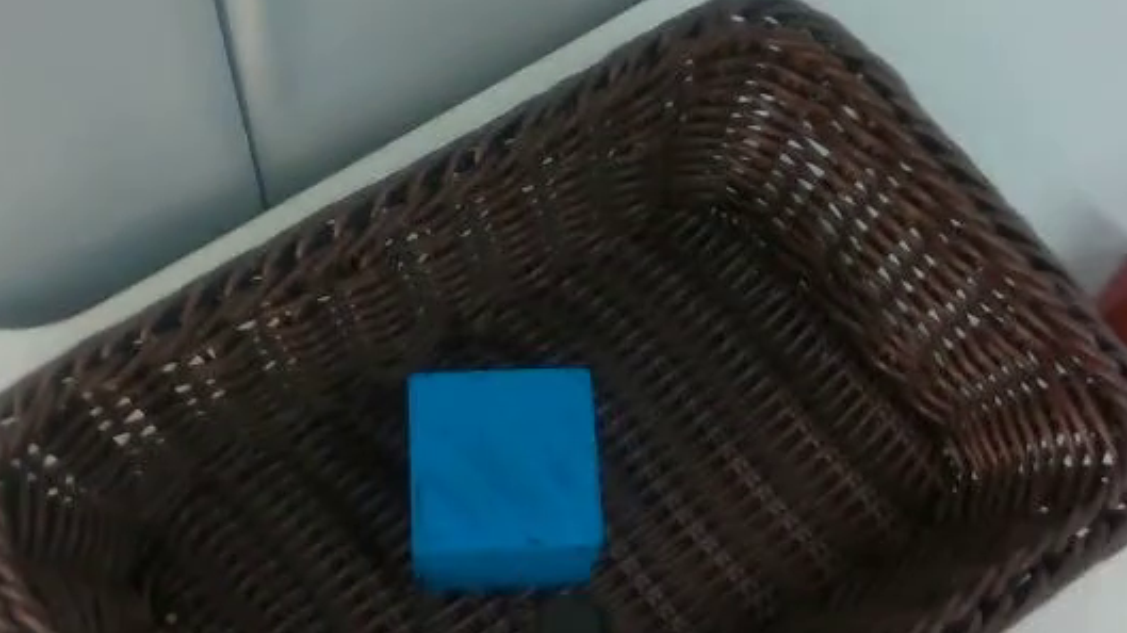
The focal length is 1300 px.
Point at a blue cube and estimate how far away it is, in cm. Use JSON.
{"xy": [503, 442], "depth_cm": 34.1}
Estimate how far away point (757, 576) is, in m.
0.388
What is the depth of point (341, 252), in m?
0.359
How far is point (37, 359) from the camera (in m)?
0.416
